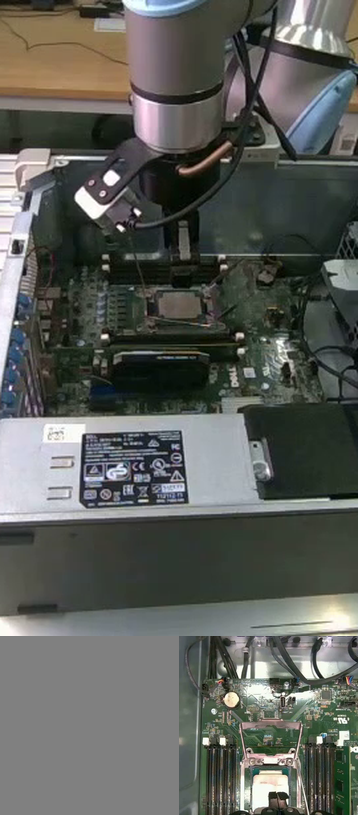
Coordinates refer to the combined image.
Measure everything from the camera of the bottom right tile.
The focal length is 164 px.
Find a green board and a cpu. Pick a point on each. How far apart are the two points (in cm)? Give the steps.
Green board: pixel (260, 698), depth ≈ 21.4 cm
Cpu: pixel (269, 785), depth ≈ 19.8 cm
Gap across the image ≈ 11.0 cm
Depth gap = 21.4 − 19.8 = 1.6 cm
Straight-line distance = √(gap across the image² + depth gap²) = √(11.0² + 1.6²) = 11.1 cm
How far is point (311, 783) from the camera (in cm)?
20.4
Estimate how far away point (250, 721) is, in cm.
20.8
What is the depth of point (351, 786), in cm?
20.5
